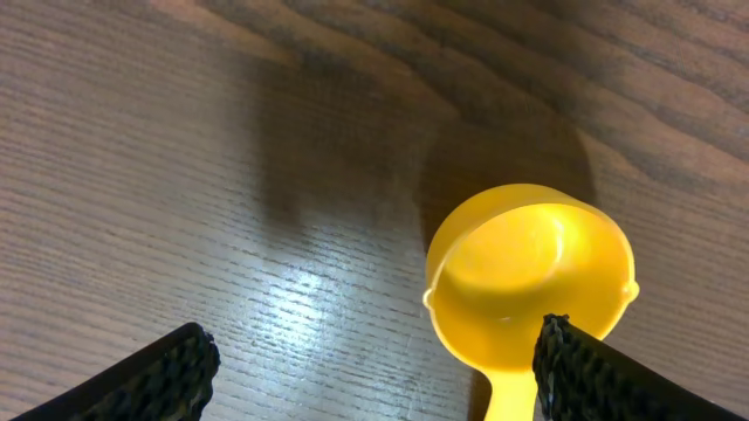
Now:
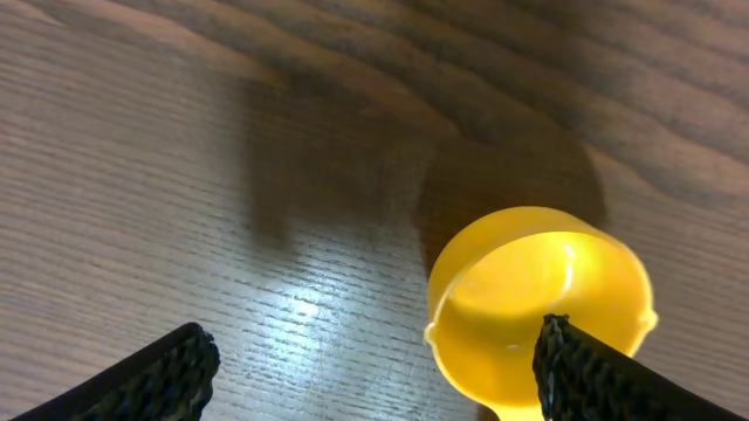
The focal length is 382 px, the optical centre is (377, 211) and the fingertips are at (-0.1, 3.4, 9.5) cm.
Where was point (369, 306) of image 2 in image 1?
[370, 278]
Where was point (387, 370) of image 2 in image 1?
[386, 340]
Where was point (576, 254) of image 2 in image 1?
[566, 227]
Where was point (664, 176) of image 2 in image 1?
[651, 161]
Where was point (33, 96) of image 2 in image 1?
[55, 68]
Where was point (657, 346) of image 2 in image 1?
[639, 323]
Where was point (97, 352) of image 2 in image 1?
[110, 317]
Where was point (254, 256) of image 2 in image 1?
[262, 228]
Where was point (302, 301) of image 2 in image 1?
[307, 272]
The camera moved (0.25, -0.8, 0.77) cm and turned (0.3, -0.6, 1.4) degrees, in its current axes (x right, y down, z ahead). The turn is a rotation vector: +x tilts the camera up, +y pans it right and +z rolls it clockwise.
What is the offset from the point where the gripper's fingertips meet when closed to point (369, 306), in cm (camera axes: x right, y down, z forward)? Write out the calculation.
Same point in image 1: (370, 278)
Lens distortion: small
Corrected for the turn = (370, 278) rotated by (-0.3, 0.6, -1.4) degrees = (376, 280)
Disparity in y = 280 - 306 = -26 px
Pixels from centre = 280 - 211 = 69 px
Depth = (focal length × move down - pixels from centre × move ahead) / disparity = (382 × (-0.8) - 69 × 0.77) / (-26) = (-305.6 - 53.13) / (-26) = -358.73 / (-26) = 13.8 cm
Right of the camera = (x - centre x) × depth / focal length = (369 - 377) × 13.8 / 382 = -0.3 cm
Down from the camera = (y - centre y) × depth / focal length = (306 - 211) × 13.8 / 382 = 3.4 cm
From the fingertips = (right, down, depth) - fingertips = (-0.3, 3.4, 13.8) - (-0.1, 3.4, 9.5) = (-0.2, 0.0, 4.3) cm
If I closed now, would that point be between the fingertips? no
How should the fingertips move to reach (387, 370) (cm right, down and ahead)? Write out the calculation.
Same point in image 1: (386, 340)
Lens distortion: small
Corrected for the turn = (386, 340) rotated by (-0.3, 0.6, -1.4) degrees = (393, 342)
Disparity in y = 342 - 370 = -28 px
Pixels from centre = 342 - 211 = 131 px
Depth = (focal length × move down - pixels from centre × move ahead) / disparity = (382 × (-0.8) - 131 × 0.77) / (-28) = (-305.6 - 100.87) / (-28) = -406.47 / (-28) = 14.5 cm
Right of the camera = (x - centre x) × depth / focal length = (387 - 377) × 14.5 / 382 = 0.4 cm
Down from the camera = (y - centre y) × depth / focal length = (370 - 211) × 14.5 / 382 = 6.0 cm
From the fingertips = (right, down, depth) - fingertips = (0.4, 6.0, 14.5) - (-0.1, 3.4, 9.5) = (0.5, 2.6, 5.0) cm
If I closed now, would that point be between the fingertips? no
